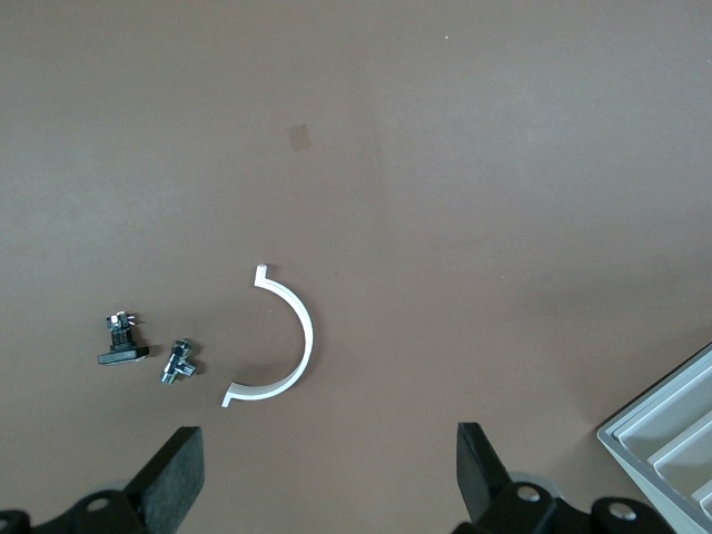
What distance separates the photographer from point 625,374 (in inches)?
22.79

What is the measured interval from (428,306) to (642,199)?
0.997 feet

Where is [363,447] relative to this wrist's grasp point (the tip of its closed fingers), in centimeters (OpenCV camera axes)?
(1.6, 18.0, 42.8)

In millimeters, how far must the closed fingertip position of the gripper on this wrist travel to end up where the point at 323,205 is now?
410

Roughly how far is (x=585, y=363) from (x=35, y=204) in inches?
29.48

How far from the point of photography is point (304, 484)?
0.60 metres

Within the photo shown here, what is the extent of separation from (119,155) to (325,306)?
0.32 m

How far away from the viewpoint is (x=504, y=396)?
58.3 cm

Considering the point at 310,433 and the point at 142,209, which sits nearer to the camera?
the point at 142,209

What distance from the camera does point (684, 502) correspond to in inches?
17.41

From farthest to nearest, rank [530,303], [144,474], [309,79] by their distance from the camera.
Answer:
[530,303] → [309,79] → [144,474]

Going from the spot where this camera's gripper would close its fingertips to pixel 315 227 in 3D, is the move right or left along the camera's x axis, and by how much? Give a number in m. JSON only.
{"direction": "left", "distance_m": 0.046}

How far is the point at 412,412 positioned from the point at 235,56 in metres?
0.51

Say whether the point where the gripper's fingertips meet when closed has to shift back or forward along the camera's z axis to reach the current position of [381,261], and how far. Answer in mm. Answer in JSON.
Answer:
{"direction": "forward", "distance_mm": 392}

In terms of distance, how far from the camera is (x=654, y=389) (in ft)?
1.88

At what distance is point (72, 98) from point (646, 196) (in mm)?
729

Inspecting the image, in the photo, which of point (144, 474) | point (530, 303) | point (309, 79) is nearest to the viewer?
point (144, 474)

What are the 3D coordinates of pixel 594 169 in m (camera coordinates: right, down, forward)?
(0.297, -0.129, 0.541)

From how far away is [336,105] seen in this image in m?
0.53

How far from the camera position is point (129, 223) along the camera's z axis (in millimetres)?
549

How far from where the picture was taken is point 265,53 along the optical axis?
52.0 cm

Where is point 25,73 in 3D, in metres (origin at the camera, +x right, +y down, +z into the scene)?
(-0.407, -0.241, 0.522)

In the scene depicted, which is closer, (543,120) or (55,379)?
(543,120)

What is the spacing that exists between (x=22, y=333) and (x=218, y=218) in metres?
0.31

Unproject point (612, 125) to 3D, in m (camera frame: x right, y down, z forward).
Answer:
(0.315, -0.183, 0.533)

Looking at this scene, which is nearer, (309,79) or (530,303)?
(309,79)

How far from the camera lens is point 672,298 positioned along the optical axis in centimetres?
56.4
